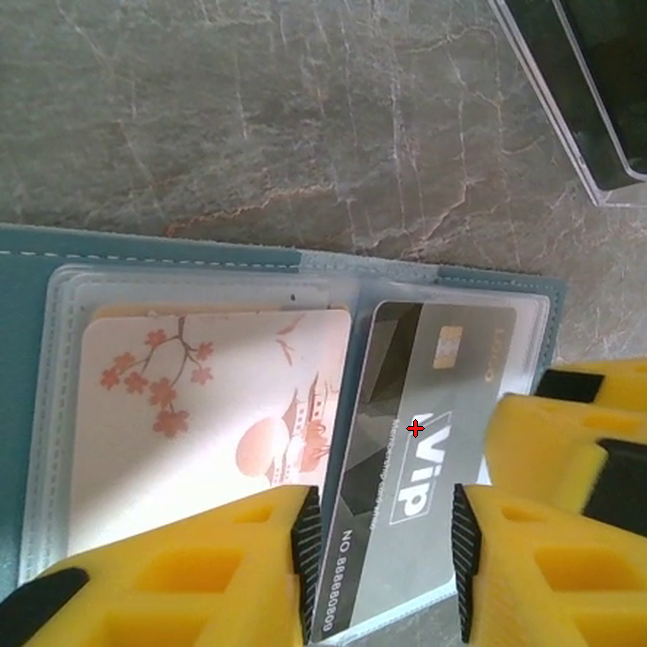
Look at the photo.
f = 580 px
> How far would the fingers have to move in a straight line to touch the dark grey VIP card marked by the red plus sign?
Approx. 0.051 m
